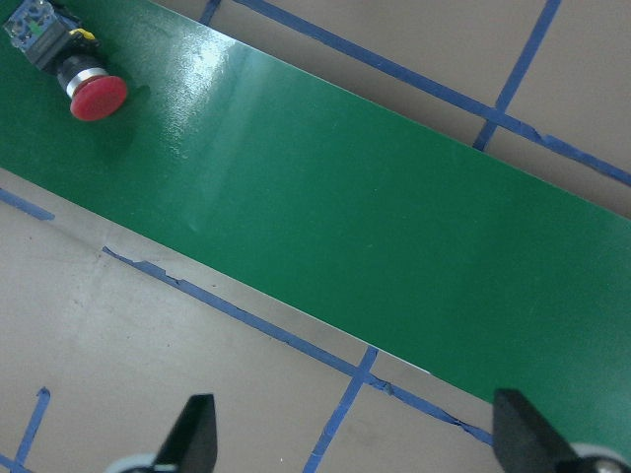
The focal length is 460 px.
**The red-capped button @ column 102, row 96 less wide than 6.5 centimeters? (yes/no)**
yes

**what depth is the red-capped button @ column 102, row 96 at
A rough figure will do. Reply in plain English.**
That's 30 centimeters.

